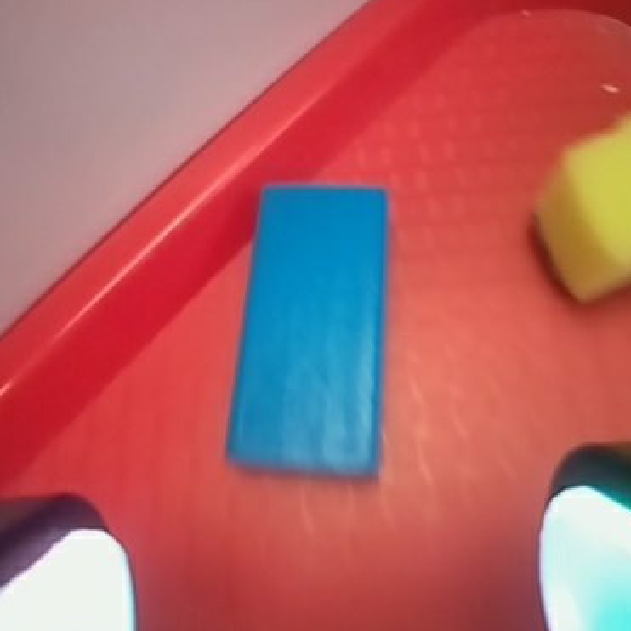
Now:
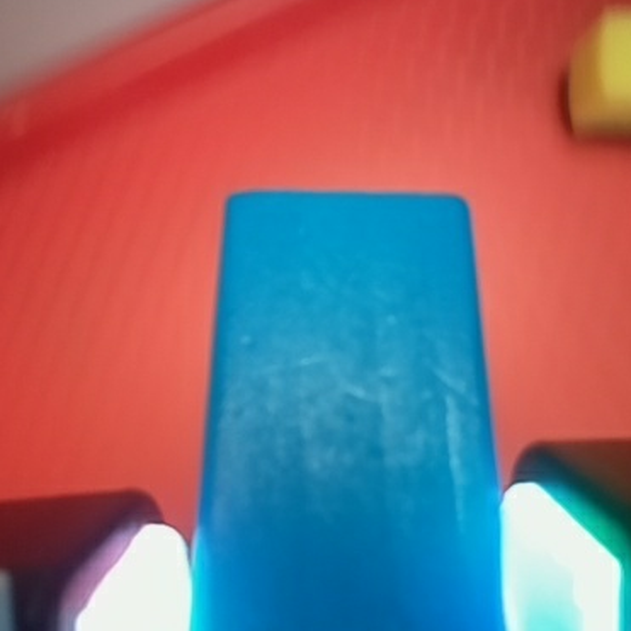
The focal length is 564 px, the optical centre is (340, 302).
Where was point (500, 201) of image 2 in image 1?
[521, 429]
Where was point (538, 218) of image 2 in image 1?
[578, 432]
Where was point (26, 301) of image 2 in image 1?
out of view
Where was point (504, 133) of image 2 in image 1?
[487, 334]
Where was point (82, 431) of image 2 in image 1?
out of view
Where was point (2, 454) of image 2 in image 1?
out of view
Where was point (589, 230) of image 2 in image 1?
out of view
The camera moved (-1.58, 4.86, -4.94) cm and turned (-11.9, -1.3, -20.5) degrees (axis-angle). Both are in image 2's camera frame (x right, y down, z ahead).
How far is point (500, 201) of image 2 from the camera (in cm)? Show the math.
Match in image 1: (521, 429)
Lens distortion: small
Without the rotation = (521, 429) rotated by (11.9, 1.3, 20.5) degrees = (494, 368)
Parallax in y = 368 - 201 = 167 px
Pixels from centre = 368 - 302 = 66 px
Depth = (focal length * move down - pixels from centre * move ahead) / parallax = (564 * 4.86 - 66 * (-4.94)) / 167 = (2741.04 - (-326.04)) / 167 = 3067.08 / 167 = 18.4 cm
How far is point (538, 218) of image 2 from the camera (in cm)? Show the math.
Match in image 1: (578, 432)
Lens distortion: small
Without the rotation = (578, 432) rotated by (11.9, 1.3, 20.5) degrees = (545, 390)
Parallax in y = 390 - 218 = 172 px
Pixels from centre = 390 - 302 = 88 px
Depth = (focal length * move down - pixels from centre * move ahead) / parallax = (564 * 4.86 - 88 * (-4.94)) / 172 = (2741.04 - (-434.72)) / 172 = 3175.76 / 172 = 18.5 cm
